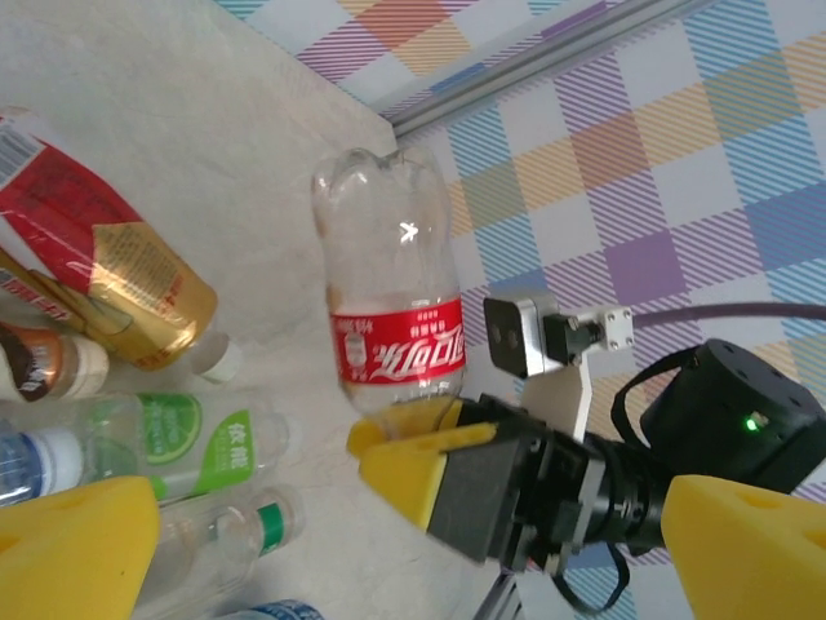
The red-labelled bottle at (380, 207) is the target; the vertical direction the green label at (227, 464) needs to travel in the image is up.
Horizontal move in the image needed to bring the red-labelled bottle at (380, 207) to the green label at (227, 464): left.
